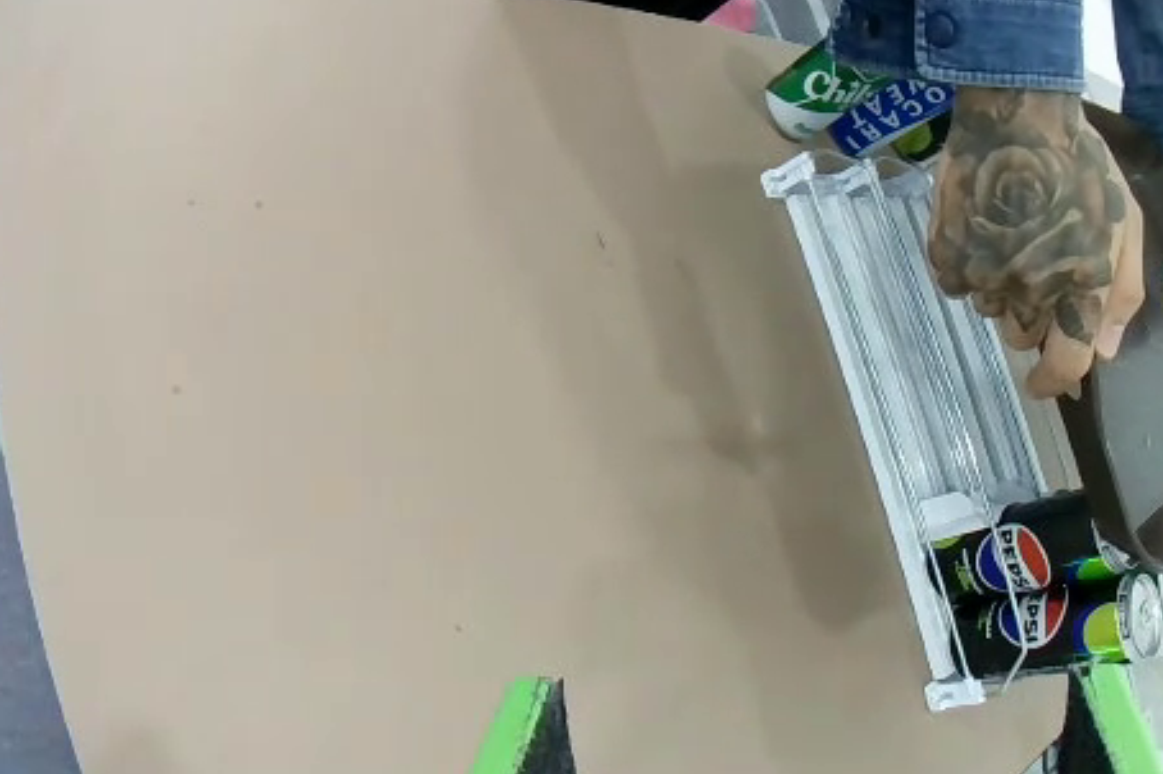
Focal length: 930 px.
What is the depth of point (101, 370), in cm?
31.9
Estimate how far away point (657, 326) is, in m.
0.516
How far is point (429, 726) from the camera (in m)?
0.370
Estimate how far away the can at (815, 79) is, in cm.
63.8
